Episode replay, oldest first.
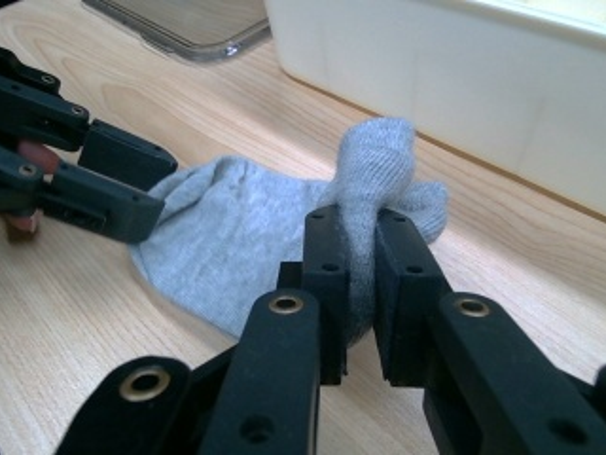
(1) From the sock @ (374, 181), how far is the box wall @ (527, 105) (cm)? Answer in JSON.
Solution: {"result_cm": 10}
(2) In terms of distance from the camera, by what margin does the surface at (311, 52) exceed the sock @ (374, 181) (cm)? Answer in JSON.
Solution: {"result_cm": 13}
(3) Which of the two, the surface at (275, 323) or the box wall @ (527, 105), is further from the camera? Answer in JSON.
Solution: {"result": "box wall @ (527, 105)"}
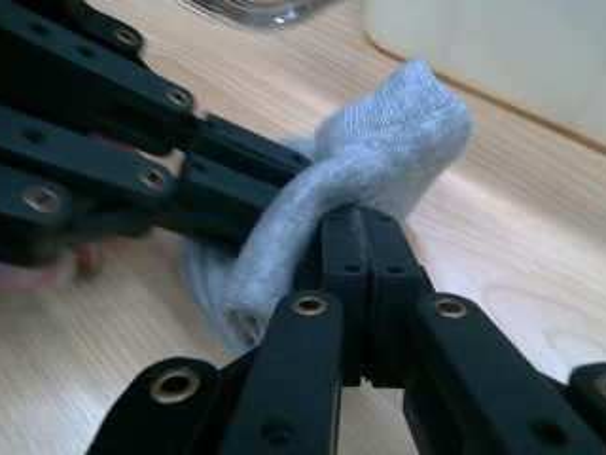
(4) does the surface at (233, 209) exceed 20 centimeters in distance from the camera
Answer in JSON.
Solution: {"result": false}
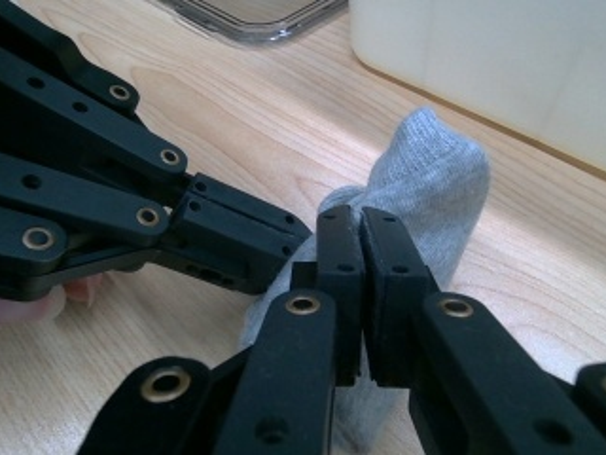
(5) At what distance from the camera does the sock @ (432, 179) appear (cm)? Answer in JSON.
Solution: {"result_cm": 9}
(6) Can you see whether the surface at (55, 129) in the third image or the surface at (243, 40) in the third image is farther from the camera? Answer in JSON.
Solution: {"result": "surface at (243, 40) in the third image"}
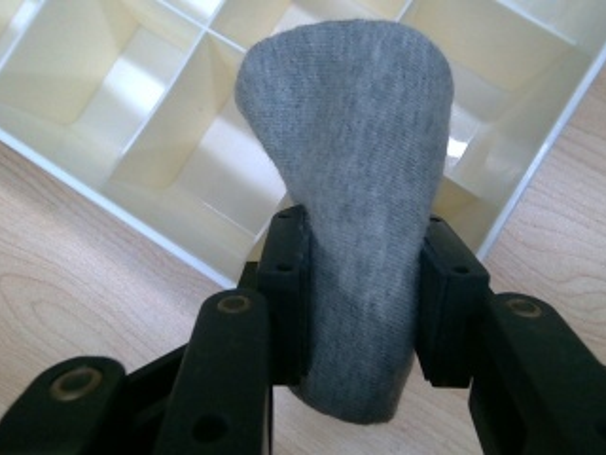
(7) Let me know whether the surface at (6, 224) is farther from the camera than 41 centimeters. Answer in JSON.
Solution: {"result": false}
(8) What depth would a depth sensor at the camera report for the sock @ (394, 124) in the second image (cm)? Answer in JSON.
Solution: {"result_cm": 9}
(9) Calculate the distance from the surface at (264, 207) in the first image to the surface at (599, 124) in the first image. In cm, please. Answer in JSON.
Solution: {"result_cm": 14}
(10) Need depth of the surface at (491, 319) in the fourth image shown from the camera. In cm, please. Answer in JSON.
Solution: {"result_cm": 7}
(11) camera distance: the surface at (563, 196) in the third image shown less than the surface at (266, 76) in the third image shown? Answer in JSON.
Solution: {"result": true}
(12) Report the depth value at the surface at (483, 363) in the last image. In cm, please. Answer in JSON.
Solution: {"result_cm": 7}
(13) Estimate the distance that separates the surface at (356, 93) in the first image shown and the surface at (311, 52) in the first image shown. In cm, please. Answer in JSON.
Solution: {"result_cm": 3}
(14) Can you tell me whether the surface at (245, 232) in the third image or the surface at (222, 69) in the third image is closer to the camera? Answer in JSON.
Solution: {"result": "surface at (245, 232) in the third image"}
